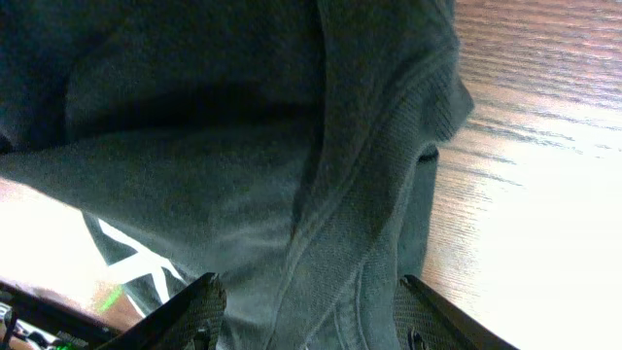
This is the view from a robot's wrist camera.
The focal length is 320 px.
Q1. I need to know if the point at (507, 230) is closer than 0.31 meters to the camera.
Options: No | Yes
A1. Yes

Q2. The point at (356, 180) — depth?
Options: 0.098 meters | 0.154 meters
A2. 0.098 meters

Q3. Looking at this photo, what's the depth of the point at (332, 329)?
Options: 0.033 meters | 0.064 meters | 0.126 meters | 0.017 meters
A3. 0.126 meters

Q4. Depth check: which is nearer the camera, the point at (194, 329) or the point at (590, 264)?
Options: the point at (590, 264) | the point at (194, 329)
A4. the point at (194, 329)

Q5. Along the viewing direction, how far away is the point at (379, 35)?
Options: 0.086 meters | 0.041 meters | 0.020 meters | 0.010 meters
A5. 0.086 meters

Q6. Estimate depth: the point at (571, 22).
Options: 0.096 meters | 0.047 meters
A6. 0.096 meters

